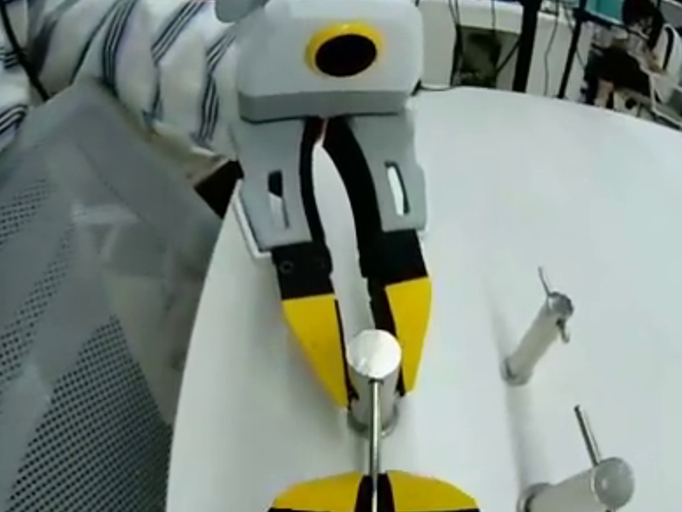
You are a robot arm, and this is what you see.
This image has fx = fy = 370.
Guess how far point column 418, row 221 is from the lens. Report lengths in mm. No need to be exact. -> 160
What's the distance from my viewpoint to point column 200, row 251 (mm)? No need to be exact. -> 273
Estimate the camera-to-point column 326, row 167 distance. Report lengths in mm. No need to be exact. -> 332
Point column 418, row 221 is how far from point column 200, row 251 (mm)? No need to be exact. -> 181
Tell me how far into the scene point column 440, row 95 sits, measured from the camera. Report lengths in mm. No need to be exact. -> 456
